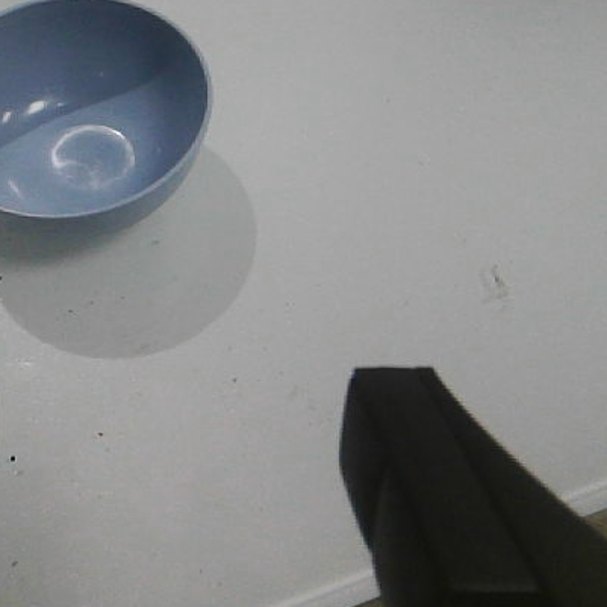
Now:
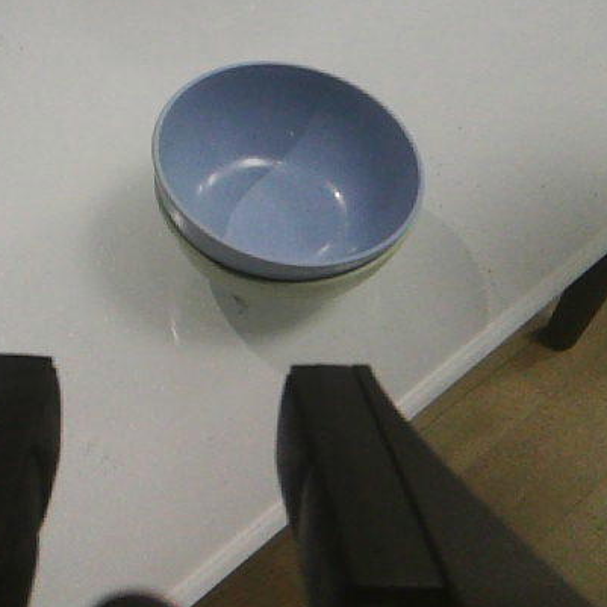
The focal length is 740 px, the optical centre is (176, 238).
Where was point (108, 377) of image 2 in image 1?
[325, 319]
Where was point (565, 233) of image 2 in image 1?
out of view
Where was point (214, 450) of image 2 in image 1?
hidden
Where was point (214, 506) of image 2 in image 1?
hidden
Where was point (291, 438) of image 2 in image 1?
on the gripper
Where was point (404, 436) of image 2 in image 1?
on the gripper
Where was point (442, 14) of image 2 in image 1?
out of view
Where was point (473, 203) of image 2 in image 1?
out of view
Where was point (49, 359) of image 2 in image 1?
on the gripper
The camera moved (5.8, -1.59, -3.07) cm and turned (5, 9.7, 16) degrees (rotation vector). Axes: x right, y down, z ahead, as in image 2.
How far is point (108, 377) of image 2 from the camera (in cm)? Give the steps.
Same point in image 1: (325, 319)
Lens distortion: small
Without the rotation = (325, 319) rotated by (-5, -9.7, -16) degrees = (225, 355)
Shift in x = 225 - 108 = 117 px
Pixels from centre = 225 - 176 = 49 px
Depth = (focal length × move right - pixels from centre × move ahead) / shift = (740 × 5.8 - 49 × (-3.07)) / 117 = (4292 - (-150.43)) / 117 = 4442.43 / 117 = 38.0 cm
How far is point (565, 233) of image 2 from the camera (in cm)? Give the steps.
Same point in image 1: out of view, so can't triangulate
Depth by eye ≈ 41.4 cm
